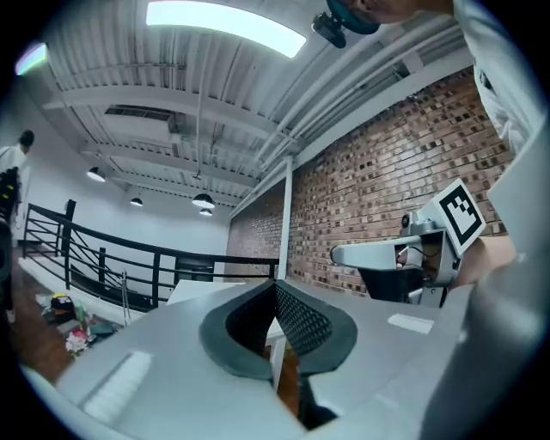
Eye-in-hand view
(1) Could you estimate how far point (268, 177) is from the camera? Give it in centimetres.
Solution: Roughly 266.4 centimetres.
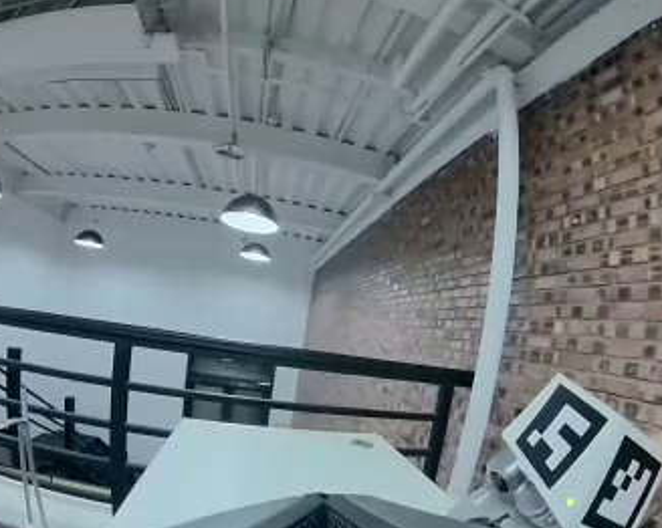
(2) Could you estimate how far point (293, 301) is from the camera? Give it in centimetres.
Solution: Roughly 665.3 centimetres.
